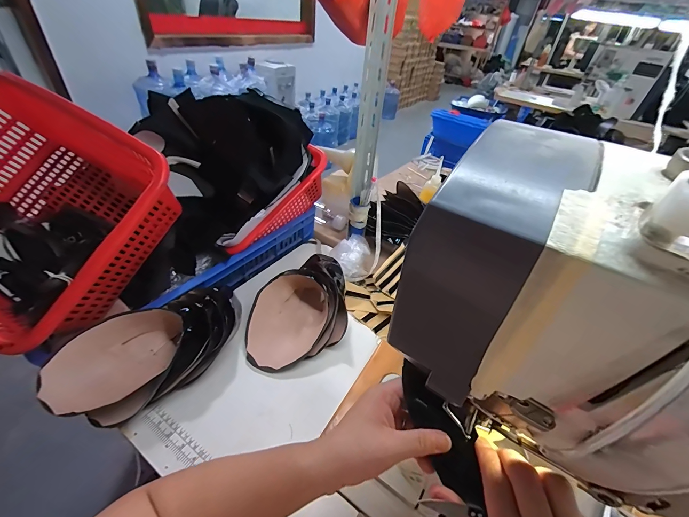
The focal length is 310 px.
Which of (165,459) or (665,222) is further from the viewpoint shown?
(165,459)

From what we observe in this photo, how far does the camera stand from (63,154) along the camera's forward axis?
24.25 inches

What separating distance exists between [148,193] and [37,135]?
401 mm

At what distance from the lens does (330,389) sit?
0.49m

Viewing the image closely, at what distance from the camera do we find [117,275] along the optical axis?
488 mm

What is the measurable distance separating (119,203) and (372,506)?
0.65 m

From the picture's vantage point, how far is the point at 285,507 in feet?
0.94

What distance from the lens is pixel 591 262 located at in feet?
0.34

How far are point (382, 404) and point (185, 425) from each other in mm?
307

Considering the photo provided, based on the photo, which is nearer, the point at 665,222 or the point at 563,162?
the point at 665,222

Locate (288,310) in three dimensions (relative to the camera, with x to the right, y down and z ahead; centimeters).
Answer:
(-10.7, 10.0, 59.1)

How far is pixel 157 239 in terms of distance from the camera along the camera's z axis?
53.8cm

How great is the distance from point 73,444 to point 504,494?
145.4cm

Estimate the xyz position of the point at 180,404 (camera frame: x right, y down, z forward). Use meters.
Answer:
(-0.240, 0.212, 0.449)

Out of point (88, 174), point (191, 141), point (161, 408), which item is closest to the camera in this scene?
point (161, 408)

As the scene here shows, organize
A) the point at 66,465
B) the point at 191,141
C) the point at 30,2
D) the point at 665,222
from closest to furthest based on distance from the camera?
the point at 665,222 → the point at 191,141 → the point at 66,465 → the point at 30,2

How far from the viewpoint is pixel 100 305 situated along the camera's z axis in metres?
0.49

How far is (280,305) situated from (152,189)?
28.5 centimetres

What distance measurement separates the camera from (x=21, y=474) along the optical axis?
100.0 cm

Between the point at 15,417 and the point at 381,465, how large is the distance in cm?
140.2

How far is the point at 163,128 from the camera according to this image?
647mm

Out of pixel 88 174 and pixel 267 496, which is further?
pixel 88 174

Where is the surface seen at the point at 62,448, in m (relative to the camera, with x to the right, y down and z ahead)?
(-0.975, 0.655, 1.064)
